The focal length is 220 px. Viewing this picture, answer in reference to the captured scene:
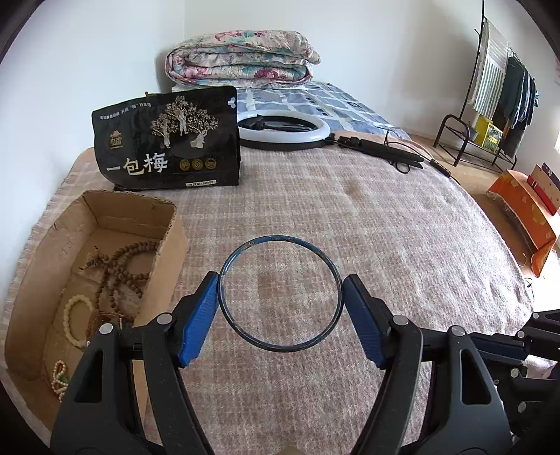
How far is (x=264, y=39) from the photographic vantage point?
716 millimetres

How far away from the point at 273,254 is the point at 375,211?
170 millimetres

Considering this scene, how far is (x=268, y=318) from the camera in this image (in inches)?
7.15

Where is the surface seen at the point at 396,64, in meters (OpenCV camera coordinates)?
(0.920, -1.239, 1.196)

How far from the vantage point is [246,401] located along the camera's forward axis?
12.6 cm

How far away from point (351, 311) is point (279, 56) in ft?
3.534

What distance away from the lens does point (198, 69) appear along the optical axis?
764 millimetres

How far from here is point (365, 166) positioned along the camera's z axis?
393mm

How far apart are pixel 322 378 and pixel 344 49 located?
1.726 meters

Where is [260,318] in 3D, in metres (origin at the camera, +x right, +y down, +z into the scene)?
(-0.018, 0.089, 0.181)

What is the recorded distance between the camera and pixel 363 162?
40.3 cm

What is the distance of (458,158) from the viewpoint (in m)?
1.280

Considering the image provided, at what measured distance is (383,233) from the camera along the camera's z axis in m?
0.267

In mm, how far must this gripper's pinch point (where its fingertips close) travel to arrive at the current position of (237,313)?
82

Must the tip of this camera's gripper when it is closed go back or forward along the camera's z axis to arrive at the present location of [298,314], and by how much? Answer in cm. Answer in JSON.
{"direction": "forward", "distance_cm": 5.6}

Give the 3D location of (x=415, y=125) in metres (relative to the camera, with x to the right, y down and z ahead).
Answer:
(1.278, -0.902, 1.610)

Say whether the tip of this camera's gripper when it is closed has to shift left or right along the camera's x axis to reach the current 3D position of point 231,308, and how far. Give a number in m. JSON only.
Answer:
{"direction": "left", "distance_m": 0.045}

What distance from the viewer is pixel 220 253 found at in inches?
9.00

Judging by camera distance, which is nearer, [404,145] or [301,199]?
[301,199]

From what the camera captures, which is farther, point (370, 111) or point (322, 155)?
point (370, 111)

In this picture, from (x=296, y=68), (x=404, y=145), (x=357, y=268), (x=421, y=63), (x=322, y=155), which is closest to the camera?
(x=357, y=268)

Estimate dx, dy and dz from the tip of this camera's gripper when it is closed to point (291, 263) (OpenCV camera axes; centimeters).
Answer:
(1.2, 1.0, 9.7)

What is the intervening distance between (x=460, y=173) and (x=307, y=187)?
1.710 metres

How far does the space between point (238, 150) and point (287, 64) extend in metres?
0.846

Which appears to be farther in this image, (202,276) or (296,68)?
(296,68)

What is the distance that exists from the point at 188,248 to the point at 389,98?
1.878m

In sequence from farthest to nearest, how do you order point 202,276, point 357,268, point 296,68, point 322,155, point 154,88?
point 296,68 > point 154,88 > point 322,155 > point 357,268 > point 202,276
